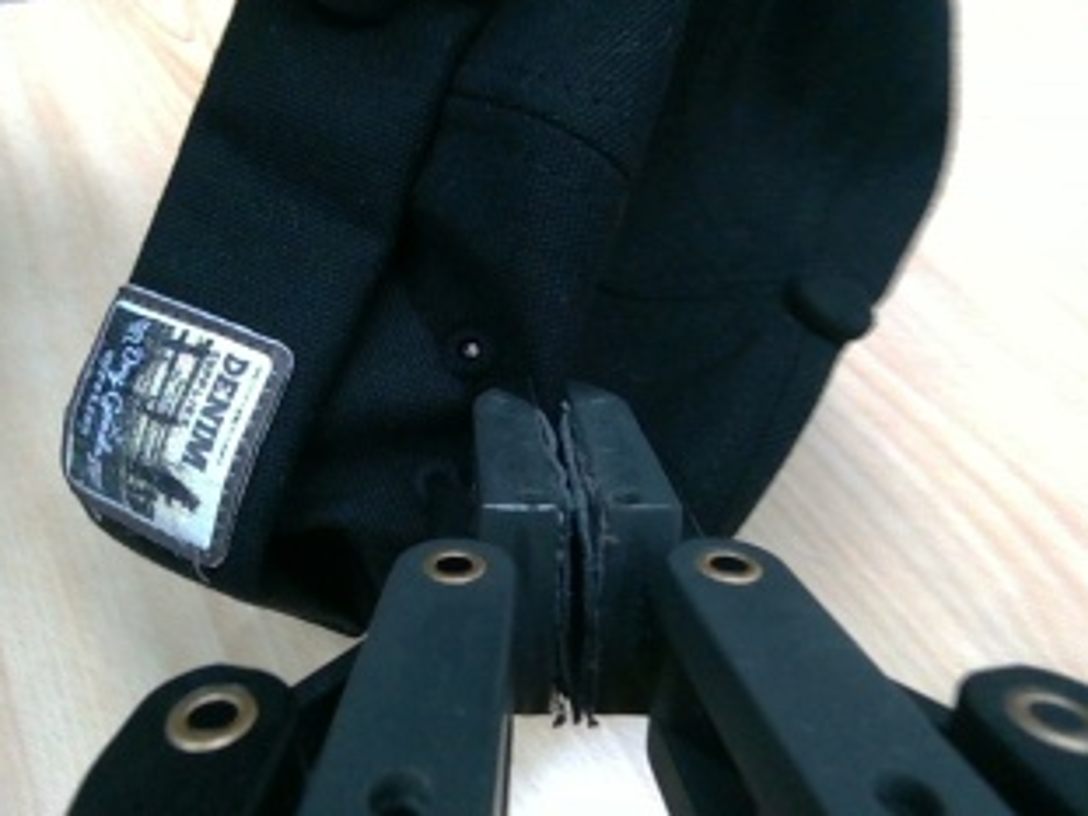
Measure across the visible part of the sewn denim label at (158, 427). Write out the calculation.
Actual size: about 2.7 cm
Edge pixels: (75, 396), (255, 465)
Size in pixels = sqrt((255 - 75)^2 + (465 - 396)^2) = 193 px
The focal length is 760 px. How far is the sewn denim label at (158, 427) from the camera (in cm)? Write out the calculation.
Depth = focal length * actual size / size in pixels = 760 * 2.7 / 193 = 10.6 cm
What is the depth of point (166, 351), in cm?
10.2
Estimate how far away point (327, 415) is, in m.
0.104
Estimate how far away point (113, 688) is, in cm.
16.5
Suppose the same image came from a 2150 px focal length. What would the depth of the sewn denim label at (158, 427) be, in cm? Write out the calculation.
Depth = focal length * actual size / size in pixels = 2150 * 2.7 / 193 = 30.1 cm
